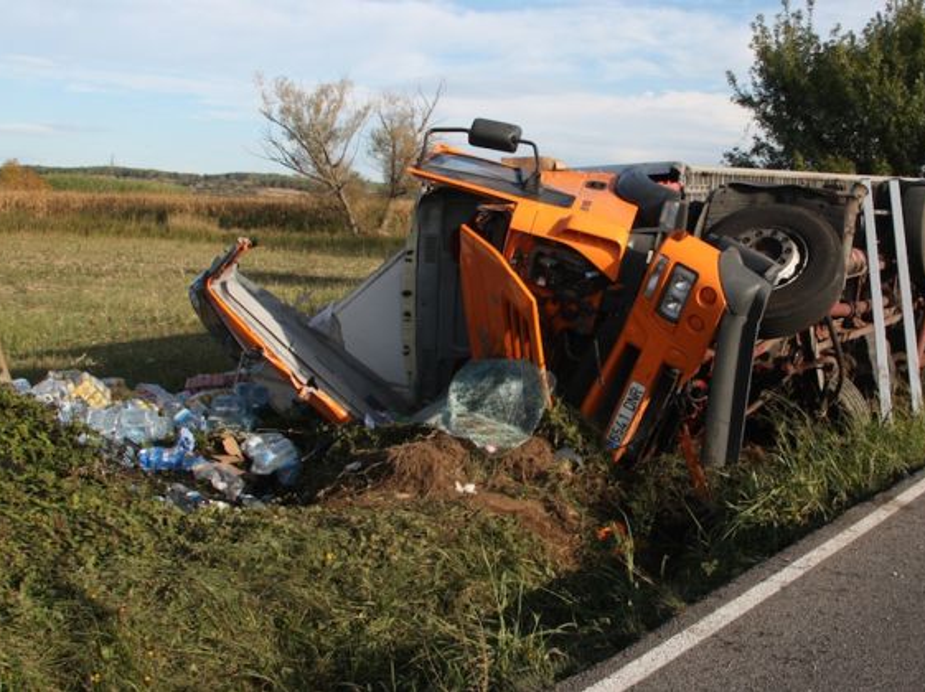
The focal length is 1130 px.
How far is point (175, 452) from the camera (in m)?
6.648
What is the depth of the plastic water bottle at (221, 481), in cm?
649.4
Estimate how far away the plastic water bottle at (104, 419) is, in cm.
706.6
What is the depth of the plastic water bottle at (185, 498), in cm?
614.8
